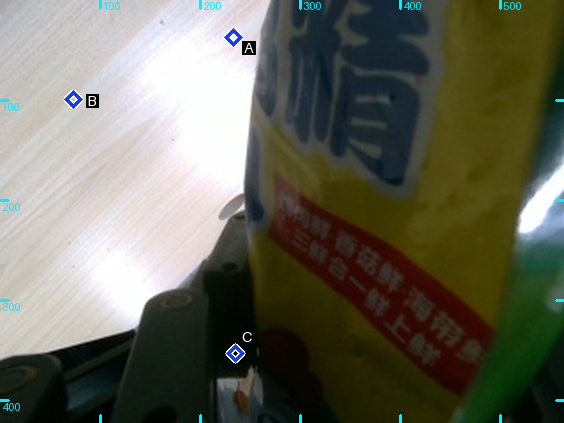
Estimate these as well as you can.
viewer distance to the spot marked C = 0.085 m
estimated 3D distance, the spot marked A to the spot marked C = 0.233 m
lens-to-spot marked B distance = 0.228 m
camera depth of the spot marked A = 0.262 m
